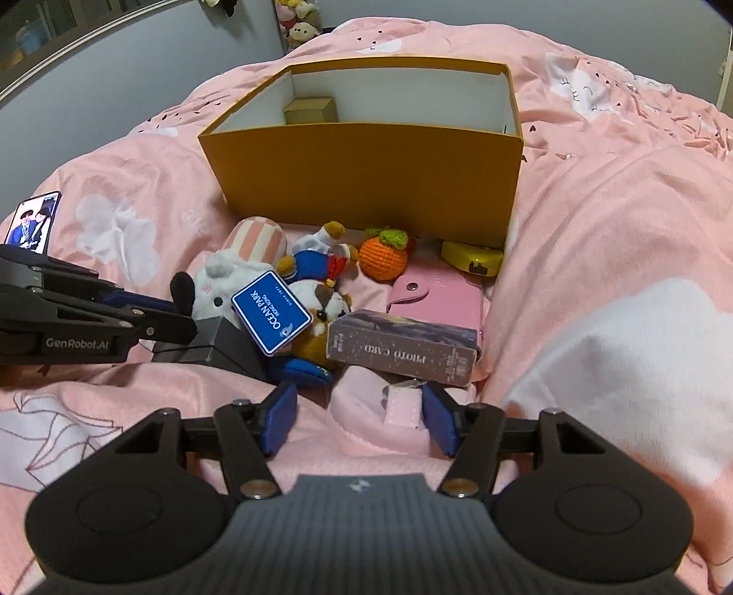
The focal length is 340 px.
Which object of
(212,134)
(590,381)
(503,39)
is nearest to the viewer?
(590,381)

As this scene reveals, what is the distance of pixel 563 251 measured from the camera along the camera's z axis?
0.631 feet

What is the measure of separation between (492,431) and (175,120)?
714mm

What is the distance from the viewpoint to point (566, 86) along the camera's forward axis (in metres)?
0.456

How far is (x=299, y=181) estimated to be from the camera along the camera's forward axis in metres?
0.313

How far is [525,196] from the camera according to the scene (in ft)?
0.904

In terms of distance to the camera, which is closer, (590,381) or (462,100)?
(590,381)

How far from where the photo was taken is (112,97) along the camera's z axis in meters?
0.917

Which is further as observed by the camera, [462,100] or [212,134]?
[462,100]

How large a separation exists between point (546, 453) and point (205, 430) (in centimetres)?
8.4

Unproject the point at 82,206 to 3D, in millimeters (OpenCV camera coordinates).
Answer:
(-335, -122, 297)

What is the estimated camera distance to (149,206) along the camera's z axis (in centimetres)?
33.4

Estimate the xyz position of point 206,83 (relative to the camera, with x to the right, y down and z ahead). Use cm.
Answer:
(-36.0, -52.5, 61.4)

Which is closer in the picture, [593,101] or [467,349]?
[467,349]

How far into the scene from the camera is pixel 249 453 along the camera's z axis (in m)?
0.067

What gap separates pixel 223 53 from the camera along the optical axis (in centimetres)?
131.2

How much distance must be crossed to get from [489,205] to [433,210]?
0.051 metres

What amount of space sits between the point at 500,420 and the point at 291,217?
0.328 meters

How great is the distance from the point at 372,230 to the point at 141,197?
28.6cm

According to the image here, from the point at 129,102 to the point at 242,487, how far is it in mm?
1615

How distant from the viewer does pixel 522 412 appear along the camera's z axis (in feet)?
0.546

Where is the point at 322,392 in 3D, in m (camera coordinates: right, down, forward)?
(-0.030, 0.066, 0.261)

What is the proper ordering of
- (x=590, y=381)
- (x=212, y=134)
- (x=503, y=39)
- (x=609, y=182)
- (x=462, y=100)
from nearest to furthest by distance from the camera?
(x=590, y=381) < (x=609, y=182) < (x=212, y=134) < (x=462, y=100) < (x=503, y=39)
